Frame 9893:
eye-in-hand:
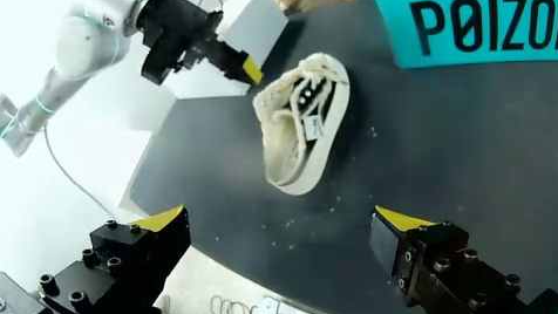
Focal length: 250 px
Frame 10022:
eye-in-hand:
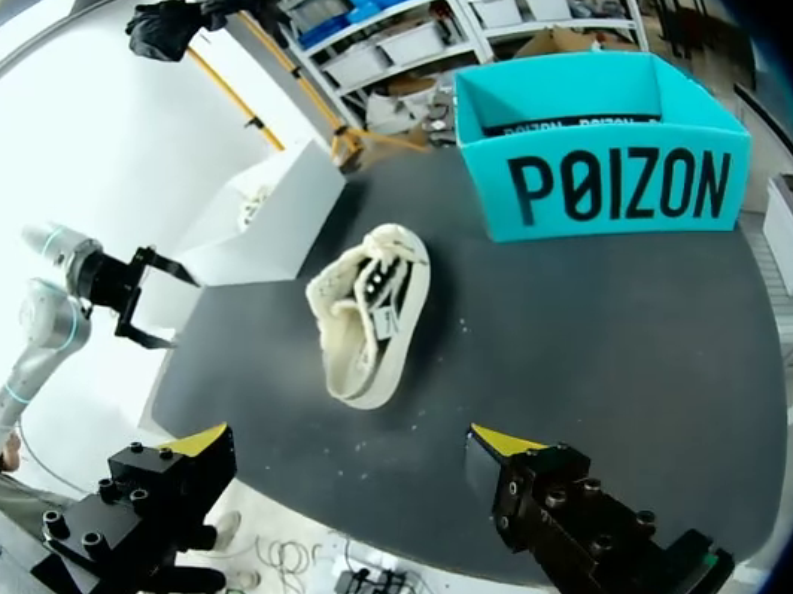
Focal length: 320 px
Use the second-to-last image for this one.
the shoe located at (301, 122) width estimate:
14.0 centimetres
